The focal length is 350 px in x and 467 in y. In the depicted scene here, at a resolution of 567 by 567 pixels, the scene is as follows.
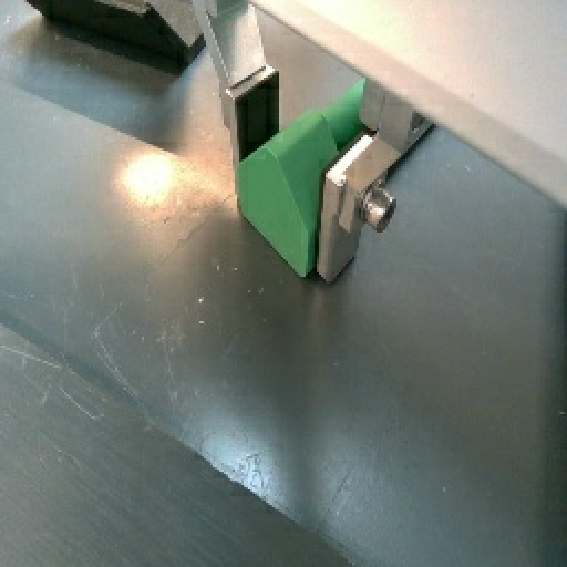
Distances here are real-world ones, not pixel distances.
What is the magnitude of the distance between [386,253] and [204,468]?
0.313ft

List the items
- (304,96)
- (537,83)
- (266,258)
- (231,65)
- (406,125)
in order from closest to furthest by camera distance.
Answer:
(537,83)
(406,125)
(231,65)
(266,258)
(304,96)

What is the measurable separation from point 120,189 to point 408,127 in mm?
131

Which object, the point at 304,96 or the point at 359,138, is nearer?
the point at 359,138

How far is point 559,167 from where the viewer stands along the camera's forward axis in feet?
0.19

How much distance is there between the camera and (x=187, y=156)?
0.568 feet

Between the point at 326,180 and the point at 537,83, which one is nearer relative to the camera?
the point at 537,83

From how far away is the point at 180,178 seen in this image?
166mm

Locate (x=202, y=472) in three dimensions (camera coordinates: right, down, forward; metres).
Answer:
(-0.021, 0.041, 0.099)

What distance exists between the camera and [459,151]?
172mm

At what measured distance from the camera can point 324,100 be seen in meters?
0.19

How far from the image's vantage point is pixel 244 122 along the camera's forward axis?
13.5cm

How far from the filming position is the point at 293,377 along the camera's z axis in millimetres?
124

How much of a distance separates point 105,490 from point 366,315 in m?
0.10

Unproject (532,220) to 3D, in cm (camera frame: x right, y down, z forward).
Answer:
(11.4, -2.1, 15.2)

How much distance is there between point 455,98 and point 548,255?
114mm

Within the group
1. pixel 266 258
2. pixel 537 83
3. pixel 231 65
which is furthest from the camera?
pixel 266 258

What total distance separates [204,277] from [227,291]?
1.1 cm

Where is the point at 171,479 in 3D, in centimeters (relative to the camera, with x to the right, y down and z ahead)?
(-2.9, 4.0, 9.4)

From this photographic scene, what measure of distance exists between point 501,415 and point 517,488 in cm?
1.7

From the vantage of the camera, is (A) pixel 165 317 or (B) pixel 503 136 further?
(A) pixel 165 317

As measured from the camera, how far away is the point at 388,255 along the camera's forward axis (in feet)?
0.48

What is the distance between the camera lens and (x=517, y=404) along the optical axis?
11.8cm
